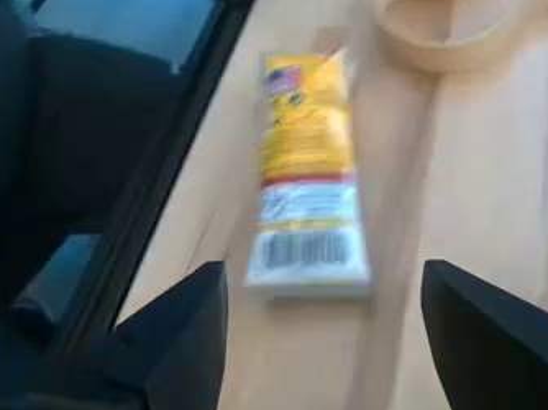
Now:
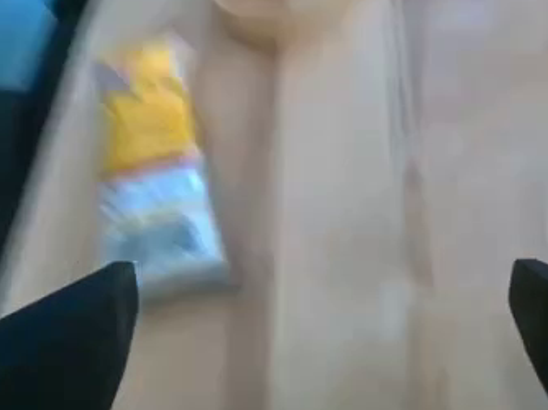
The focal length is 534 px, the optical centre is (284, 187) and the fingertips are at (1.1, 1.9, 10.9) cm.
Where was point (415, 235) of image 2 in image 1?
out of view
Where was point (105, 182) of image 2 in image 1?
[260, 180]
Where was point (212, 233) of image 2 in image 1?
[359, 250]
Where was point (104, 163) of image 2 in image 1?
[259, 160]
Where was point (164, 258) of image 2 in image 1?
[310, 264]
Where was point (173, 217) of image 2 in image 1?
[322, 227]
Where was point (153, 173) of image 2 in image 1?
[308, 180]
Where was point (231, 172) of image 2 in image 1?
[377, 192]
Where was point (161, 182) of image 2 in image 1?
[314, 192]
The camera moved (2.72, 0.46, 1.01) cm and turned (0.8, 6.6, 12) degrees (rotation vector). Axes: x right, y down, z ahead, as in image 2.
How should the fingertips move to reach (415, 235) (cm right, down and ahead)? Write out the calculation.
Same point in image 1: out of view, so can't triangulate
Estimated depth ≈ 14.4 cm
Right of the camera = (x - centre x) · depth / focal length = (415 - 284) · 14.4 / 534 = 3.5 cm
Down from the camera = (y - centre y) · depth / focal length = (235 - 187) · 14.4 / 534 = 1.3 cm
Offset = (right, down, depth) - fingertips = (3.5, 1.3, 14.4) - (1.1, 1.9, 10.9) = (2.4, -0.6, 3.5) cm
Is that point where the fingertips would close? no
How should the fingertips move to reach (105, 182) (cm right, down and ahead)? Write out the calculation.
Same point in image 1: (260, 180)
Lens distortion: small
Without the rotation = (260, 180) rotated by (-0.8, -6.6, -12) degrees = (198, 199)
Parallax in x = 198 - 105 = 93 px
Pixels from centre = 198 - 284 = -86 px
Depth = (focal length · move right - pixels from centre · move ahead) / parallax = (534 · 2.72 - (-86) · 1.01) / 93 = (1452.48 - (-86.86)) / 93 = 1539.34 / 93 = 16.6 cm
Right of the camera = (x - centre x) · depth / focal length = (105 - 284) · 16.6 / 534 = -5.6 cm
Down from the camera = (y - centre y) · depth / focal length = (182 - 187) · 16.6 / 534 = -0.2 cm
Offset = (right, down, depth) - fingertips = (-5.6, -0.2, 16.6) - (1.1, 1.9, 10.9) = (-6.7, -2.1, 5.7) cm
Is that point where the fingertips would close? no
